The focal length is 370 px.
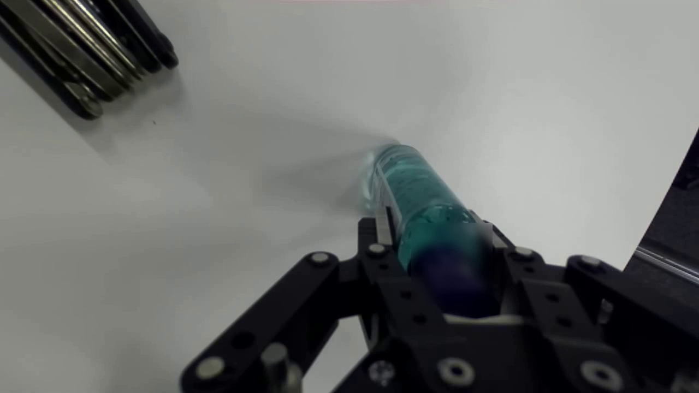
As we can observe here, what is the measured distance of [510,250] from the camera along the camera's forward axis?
0.129m

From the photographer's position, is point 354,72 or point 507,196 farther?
point 507,196

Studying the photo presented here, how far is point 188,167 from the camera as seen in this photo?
0.182m

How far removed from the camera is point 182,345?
0.715 feet

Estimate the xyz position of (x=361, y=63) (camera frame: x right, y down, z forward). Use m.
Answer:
(0.009, -0.067, 0.188)

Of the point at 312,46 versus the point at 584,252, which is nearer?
the point at 312,46

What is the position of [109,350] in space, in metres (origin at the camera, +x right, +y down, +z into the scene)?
(-0.129, 0.085, 0.205)

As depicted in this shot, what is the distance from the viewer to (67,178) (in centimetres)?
16.8

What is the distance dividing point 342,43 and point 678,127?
263 millimetres

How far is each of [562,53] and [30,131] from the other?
27.4 centimetres

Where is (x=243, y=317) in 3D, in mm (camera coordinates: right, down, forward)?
(-26, 31, 95)

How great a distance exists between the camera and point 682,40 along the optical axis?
0.244 metres

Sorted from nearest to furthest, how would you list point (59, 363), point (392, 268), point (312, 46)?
point (392, 268)
point (312, 46)
point (59, 363)

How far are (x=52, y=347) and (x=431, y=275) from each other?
0.200 m

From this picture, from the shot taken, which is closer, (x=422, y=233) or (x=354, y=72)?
(x=422, y=233)

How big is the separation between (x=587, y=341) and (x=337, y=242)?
154mm

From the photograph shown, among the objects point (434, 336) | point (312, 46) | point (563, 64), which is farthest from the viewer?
point (563, 64)

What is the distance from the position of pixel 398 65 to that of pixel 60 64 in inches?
5.68

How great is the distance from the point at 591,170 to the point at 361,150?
17.5cm

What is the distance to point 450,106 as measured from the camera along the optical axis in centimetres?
21.2

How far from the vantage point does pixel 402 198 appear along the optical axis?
0.529 ft

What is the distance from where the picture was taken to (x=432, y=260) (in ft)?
0.448

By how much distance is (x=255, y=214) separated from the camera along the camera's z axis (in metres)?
0.201
